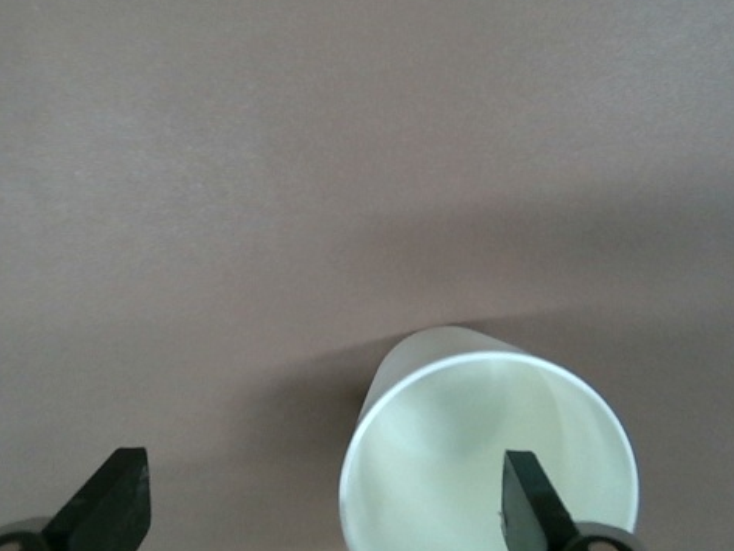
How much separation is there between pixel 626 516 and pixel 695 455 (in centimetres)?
10.9

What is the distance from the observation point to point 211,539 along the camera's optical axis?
0.25 m

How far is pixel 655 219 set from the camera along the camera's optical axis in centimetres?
23.0

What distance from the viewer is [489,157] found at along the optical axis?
22.7 cm

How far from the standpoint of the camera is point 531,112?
22.5cm

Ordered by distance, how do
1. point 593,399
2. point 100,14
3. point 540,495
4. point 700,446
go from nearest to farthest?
point 540,495 < point 593,399 < point 100,14 < point 700,446

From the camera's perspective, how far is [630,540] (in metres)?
0.11

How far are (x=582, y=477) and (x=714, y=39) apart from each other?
0.17 m

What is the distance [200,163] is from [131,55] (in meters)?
0.05

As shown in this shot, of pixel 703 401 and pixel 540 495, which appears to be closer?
pixel 540 495

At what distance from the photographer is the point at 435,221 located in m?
0.23

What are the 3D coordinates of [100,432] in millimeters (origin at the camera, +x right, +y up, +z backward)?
(-107, -62, -240)

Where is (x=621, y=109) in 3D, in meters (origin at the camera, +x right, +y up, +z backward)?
(0.096, 0.063, -0.225)

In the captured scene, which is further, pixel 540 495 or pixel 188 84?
pixel 188 84

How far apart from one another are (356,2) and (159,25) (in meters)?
0.07

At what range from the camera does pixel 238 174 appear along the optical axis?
22.8 centimetres

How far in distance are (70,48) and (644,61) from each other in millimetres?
216

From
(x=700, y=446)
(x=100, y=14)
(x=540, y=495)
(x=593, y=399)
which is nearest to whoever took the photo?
(x=540, y=495)

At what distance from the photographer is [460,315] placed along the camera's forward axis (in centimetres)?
23.5

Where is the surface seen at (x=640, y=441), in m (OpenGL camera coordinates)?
(0.109, -0.066, -0.241)

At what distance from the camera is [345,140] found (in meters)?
0.23

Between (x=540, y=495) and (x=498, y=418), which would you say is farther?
(x=498, y=418)

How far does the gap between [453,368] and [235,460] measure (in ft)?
0.31
